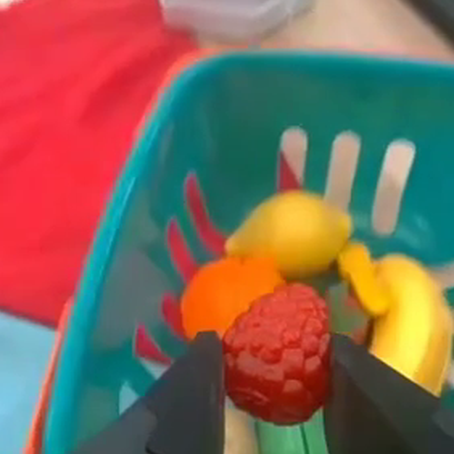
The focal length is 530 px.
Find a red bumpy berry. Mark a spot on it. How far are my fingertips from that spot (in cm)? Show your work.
Where the fingertips would meet: at (272, 373), depth ≈ 10.9 cm
Red bumpy berry: at (274, 351), depth ≈ 9.8 cm
Ahead = object depth − fingertip depth = 9.8 − 10.9 = -1.1 cm
Right of the fingertips ≈ -0.1 cm
Down from the fingertips ≈ -0.6 cm
Straight-line distance = √(ahead² + right² + down²) = √((-1.1)² + (-0.1)² + (-0.6)²) = 1.3 cm
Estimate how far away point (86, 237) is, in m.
0.299
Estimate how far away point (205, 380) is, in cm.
8.4
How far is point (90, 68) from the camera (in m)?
0.369
